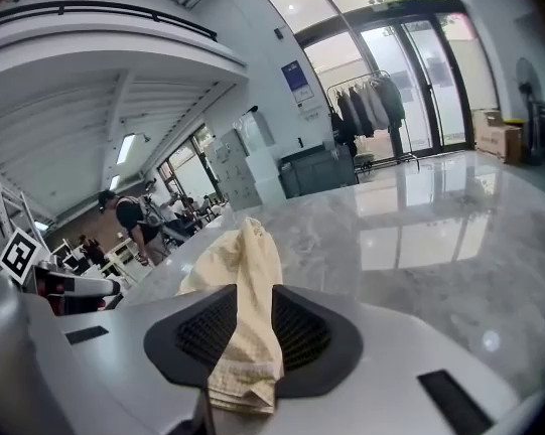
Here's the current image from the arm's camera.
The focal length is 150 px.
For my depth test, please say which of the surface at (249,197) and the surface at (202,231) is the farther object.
surface at (249,197)
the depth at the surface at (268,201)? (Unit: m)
2.77
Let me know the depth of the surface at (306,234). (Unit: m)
0.35
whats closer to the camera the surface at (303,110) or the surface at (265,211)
surface at (265,211)
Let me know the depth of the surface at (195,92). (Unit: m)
2.13
